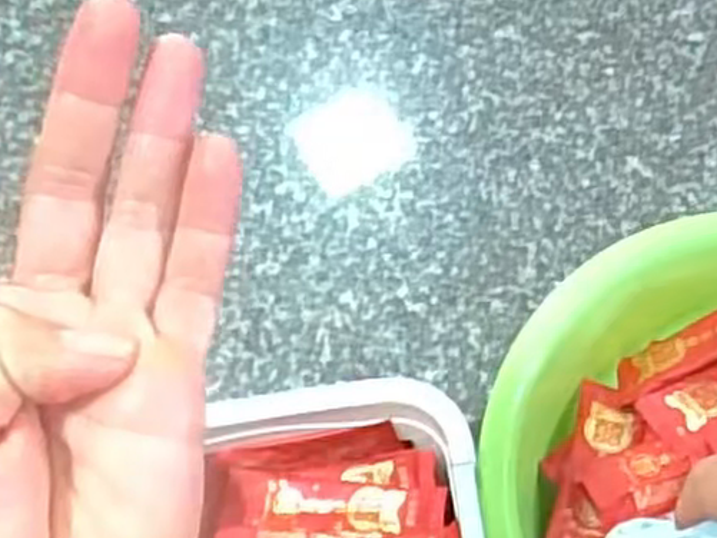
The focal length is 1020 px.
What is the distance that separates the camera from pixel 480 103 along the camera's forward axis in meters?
0.780

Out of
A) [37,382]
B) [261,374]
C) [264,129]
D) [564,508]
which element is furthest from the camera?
[264,129]

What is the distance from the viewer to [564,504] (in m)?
0.597

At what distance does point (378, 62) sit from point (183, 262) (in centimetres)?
57.7

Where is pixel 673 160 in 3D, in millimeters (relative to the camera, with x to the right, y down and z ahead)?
(235, -81, 736)

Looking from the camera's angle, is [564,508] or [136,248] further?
[564,508]

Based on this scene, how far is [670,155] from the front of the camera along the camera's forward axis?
0.738m

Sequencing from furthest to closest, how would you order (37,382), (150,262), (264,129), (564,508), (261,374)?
1. (264,129)
2. (261,374)
3. (564,508)
4. (150,262)
5. (37,382)

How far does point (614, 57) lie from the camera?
2.541ft

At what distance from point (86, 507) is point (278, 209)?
543 millimetres

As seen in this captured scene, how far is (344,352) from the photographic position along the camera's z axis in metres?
0.720

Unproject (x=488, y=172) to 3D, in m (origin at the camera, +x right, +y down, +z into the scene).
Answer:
(0.098, -0.073, 0.758)

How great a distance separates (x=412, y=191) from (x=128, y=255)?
0.517 meters

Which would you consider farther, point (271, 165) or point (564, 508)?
point (271, 165)

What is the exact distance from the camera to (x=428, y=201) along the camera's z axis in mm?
755

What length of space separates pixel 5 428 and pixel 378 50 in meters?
0.618

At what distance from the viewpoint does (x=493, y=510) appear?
56.6 cm

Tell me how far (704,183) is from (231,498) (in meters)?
0.398

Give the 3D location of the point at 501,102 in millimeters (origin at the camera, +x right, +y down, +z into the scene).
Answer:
(110, -129, 776)

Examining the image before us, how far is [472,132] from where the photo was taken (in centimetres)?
77.1

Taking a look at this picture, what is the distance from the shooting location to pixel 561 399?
631 mm

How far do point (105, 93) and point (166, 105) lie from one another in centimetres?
1.4

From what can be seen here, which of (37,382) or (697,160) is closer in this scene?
(37,382)
